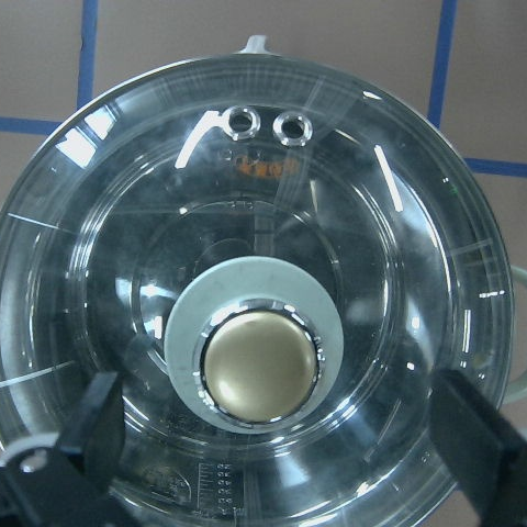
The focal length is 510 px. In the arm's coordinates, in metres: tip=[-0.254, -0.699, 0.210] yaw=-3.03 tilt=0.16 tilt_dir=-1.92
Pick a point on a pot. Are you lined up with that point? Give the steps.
Pot: at (245, 282)
Spot straight below the gripper: (271, 376)
Gap right in the picture: about -0.008 m
Gap up in the picture: about 0.030 m
Picture right, in the arm's axes = (cos(yaw), sin(yaw)) = (cos(-3.03), sin(-3.03)) = (-0.994, -0.111)
Picture up, in the arm's axes = (-sin(yaw), cos(yaw)) = (0.111, -0.994)
Move = gap right * picture right + gap up * picture up = -0.008 * (-0.994, -0.111) + 0.030 * (0.111, -0.994) = (0.011, -0.029) m
Goal = tip + move = (-0.254, -0.699) + (0.011, -0.029) = (-0.243, -0.728) m
Distance to move = sqrt(0.011^2 + (-0.029)^2) = 0.031 m
Lined up (within 0.02 m)? 0.031 >= 0.02, so no
